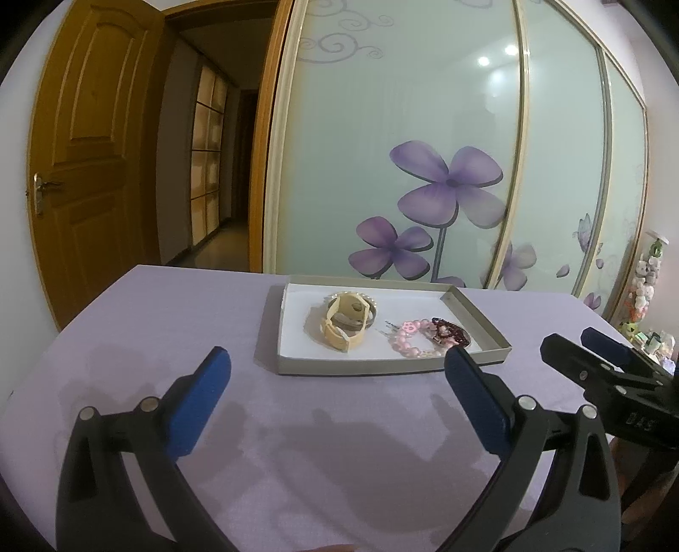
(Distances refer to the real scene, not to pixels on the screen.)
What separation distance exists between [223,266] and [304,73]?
204.8cm

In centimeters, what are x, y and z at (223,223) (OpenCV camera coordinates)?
(-161.9, -75.7, 333.9)

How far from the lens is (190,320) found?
30.6cm

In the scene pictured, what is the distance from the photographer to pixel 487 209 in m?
0.786

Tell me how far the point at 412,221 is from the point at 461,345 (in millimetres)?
540

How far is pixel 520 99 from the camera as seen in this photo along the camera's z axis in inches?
23.95

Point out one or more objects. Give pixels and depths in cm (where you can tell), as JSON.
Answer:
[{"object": "cream watch", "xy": [342, 329]}, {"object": "shallow grey cardboard tray", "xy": [382, 366], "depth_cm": 25.7}, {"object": "open wooden door", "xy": [85, 170]}, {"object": "pink bead bracelet", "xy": [403, 337]}, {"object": "dark red bead string", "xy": [448, 331]}]

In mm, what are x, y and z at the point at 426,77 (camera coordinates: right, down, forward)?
(267, -609, 586)

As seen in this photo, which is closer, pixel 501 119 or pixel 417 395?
pixel 417 395

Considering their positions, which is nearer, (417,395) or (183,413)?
(183,413)

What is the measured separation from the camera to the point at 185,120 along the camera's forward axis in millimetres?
1713

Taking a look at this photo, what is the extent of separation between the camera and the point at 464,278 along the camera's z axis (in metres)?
0.893

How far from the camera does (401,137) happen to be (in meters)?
0.672

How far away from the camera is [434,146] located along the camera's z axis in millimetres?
688

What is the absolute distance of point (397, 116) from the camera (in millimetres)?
643

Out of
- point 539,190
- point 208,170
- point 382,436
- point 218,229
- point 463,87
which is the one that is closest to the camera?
point 382,436

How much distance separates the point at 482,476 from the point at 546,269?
121.3 centimetres

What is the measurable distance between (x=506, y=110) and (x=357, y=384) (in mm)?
973
